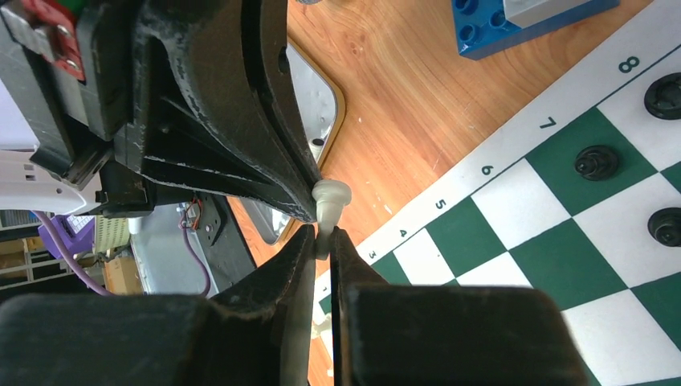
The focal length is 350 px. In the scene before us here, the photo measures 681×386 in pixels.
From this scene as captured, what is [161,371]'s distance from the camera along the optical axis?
29 mm

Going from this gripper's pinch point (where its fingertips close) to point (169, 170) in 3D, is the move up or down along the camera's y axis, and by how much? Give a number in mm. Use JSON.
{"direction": "up", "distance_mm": 26}

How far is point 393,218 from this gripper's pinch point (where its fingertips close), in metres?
0.107

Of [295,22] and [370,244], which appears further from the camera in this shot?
[295,22]

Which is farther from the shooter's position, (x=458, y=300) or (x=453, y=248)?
(x=453, y=248)

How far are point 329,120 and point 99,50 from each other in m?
0.227

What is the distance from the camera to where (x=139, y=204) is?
433 mm

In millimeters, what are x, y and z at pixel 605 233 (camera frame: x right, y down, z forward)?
(122, 19, 155)

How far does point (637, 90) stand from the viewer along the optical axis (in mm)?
142

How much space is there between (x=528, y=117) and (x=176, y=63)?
0.168 m

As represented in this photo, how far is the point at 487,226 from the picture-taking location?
19.6 cm

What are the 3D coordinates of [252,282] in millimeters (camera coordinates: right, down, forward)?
(-21, 22, 84)

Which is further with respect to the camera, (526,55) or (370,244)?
(370,244)

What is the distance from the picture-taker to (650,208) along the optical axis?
14.3 cm

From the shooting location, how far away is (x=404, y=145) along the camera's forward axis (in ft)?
0.766

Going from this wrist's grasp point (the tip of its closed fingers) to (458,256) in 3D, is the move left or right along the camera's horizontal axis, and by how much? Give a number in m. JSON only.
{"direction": "right", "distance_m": 0.081}

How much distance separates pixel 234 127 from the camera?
97 mm

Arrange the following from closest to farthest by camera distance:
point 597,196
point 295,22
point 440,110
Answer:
point 597,196
point 440,110
point 295,22

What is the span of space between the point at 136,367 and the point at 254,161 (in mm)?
87

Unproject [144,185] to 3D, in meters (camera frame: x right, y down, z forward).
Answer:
(-0.249, -0.007, 0.442)

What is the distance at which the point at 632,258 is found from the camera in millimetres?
149

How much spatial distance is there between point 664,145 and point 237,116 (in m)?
0.165

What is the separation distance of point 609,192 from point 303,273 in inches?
5.74

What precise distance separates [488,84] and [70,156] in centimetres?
19.1

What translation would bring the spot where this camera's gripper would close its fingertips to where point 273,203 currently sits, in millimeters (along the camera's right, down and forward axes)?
(-24, -12, 11)

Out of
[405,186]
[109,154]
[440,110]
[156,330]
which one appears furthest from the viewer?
[405,186]

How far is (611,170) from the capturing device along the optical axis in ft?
0.484
